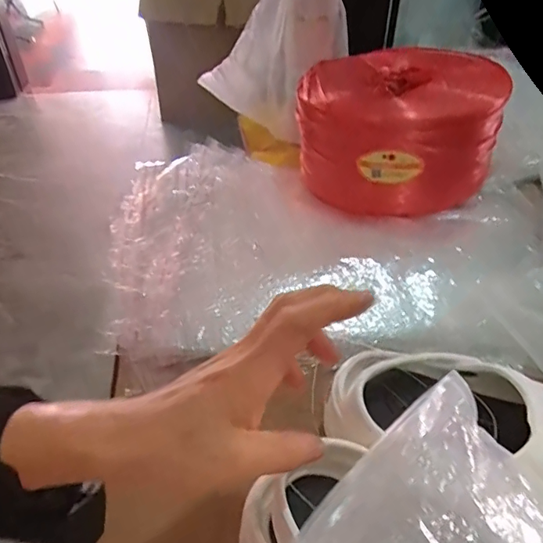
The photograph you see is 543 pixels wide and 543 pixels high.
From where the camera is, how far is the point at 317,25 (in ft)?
2.346

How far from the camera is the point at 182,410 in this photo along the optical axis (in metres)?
0.238

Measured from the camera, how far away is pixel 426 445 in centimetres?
23.9

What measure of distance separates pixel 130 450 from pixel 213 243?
0.310m

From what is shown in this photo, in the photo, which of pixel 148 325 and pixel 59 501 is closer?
pixel 59 501

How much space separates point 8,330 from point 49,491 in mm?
1356

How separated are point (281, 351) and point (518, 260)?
0.362m

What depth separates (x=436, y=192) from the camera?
63.7 centimetres

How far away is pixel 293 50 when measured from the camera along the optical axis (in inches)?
29.28

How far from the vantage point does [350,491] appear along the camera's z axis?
9.45 inches

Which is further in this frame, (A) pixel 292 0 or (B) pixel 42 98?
(B) pixel 42 98

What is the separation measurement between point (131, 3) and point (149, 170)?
207.3 cm

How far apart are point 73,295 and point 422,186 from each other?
1.178 metres

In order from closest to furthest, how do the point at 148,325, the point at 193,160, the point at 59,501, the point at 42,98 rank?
the point at 59,501
the point at 148,325
the point at 193,160
the point at 42,98

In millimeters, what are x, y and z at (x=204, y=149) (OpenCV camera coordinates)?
(-90, -164, 660)

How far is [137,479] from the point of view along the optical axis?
0.804 ft

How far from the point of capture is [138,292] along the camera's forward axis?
48.6cm

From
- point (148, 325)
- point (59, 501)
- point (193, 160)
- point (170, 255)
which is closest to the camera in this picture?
point (59, 501)

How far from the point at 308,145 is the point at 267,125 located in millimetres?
198

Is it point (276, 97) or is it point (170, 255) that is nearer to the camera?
point (170, 255)

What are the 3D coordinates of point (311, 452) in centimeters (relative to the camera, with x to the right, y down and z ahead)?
(2.1, 9.6, 26.0)

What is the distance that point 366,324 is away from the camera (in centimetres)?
45.0

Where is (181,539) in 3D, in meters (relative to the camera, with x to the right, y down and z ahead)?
(-0.064, 0.189, 0.345)
